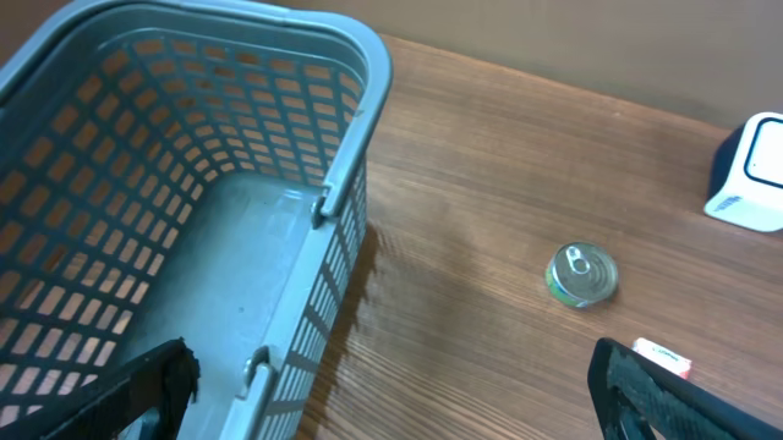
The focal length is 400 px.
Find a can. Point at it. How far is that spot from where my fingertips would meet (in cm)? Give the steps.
Where the fingertips would meet: pixel (387, 360), depth ~ 9.5 cm
Can: pixel (580, 276), depth ~ 47.2 cm
Forward = object depth - fingertip depth = 47.2 - 9.5 = 37.7 cm
Right of the fingertips ~ 22.6 cm
Down from the fingertips ~ 3.3 cm
Straight-line distance = sqrt(forward**2 + right**2 + down**2) = sqrt(37.7**2 + 22.6**2 + 3.3**2) = 44.1 cm
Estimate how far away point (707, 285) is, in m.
0.489
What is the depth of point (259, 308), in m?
0.479
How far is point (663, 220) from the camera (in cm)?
53.1
